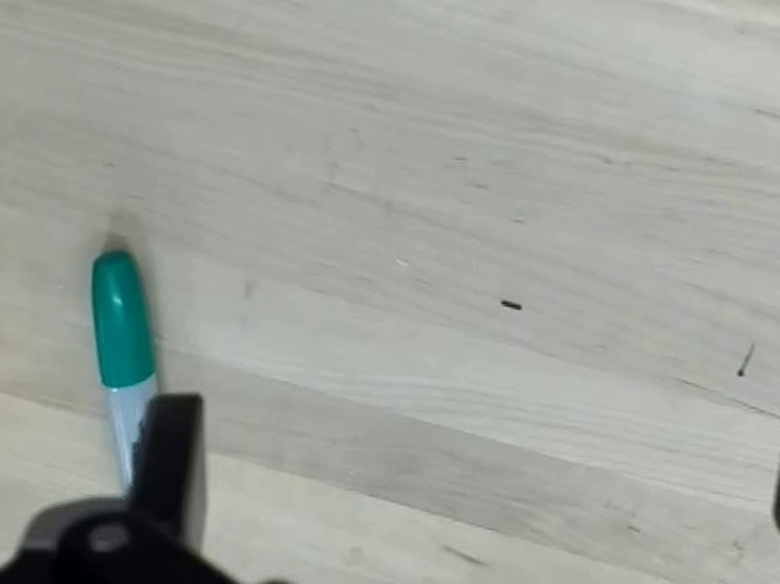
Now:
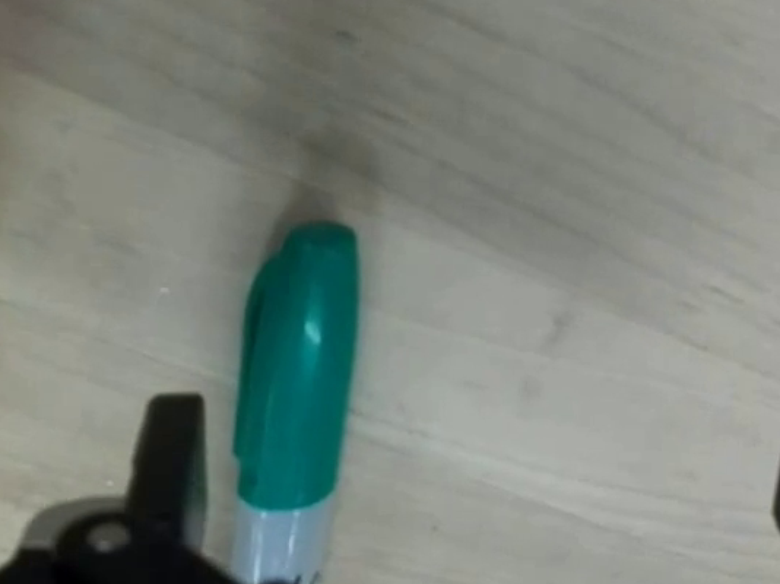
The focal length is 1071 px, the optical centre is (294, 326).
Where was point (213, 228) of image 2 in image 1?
[74, 256]
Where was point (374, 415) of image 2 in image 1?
[172, 338]
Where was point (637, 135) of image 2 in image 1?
[257, 195]
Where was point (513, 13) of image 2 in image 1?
[184, 147]
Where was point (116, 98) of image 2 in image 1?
[17, 203]
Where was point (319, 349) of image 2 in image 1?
[122, 308]
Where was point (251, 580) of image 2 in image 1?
[117, 423]
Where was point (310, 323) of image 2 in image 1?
[115, 296]
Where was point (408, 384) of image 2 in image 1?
[184, 322]
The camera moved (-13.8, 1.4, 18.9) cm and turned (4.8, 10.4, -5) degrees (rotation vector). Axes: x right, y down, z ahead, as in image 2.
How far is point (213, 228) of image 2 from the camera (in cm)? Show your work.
In image 1: (74, 256)
Lens distortion: small
Corrected for the turn = (74, 256) rotated by (-4.8, -10.4, 5) degrees = (-134, 316)
Disparity in x = -134 − 213 = -347 px
Pixels from centre = -134 − 294 = -428 px
Depth = (focal length × move right − pixels from centre × move ahead) / disparity = (1071 × (-13.8) − (-428) × 18.9) / (-347) = (-14779.8 − (-8089.2)) / (-347) = -6690.6 / (-347) = 19.3 cm
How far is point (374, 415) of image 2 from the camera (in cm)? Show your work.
In image 1: (172, 338)
Lens distortion: small
Corrected for the turn = (172, 338) rotated by (-4.8, -10.4, 5) degrees = (-37, 410)
Disparity in x = -37 − 374 = -411 px
Pixels from centre = -37 − 294 = -331 px
Depth = (focal length × move right − pixels from centre × move ahead) / disparity = (1071 × (-13.8) − (-331) × 18.9) / (-411) = (-14779.8 − (-6255.9)) / (-411) = -8523.9 / (-411) = 20.7 cm
